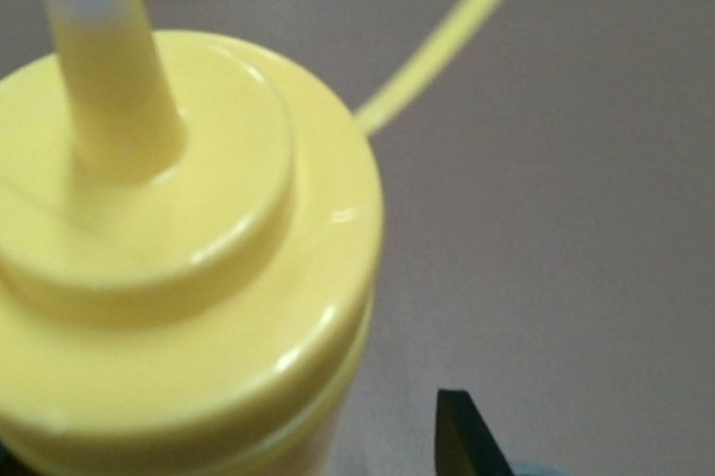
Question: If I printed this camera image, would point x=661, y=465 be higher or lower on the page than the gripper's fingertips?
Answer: Lower

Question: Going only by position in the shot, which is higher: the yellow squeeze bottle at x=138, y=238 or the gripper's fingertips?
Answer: The yellow squeeze bottle at x=138, y=238

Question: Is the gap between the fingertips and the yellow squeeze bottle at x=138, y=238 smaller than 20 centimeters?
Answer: Yes

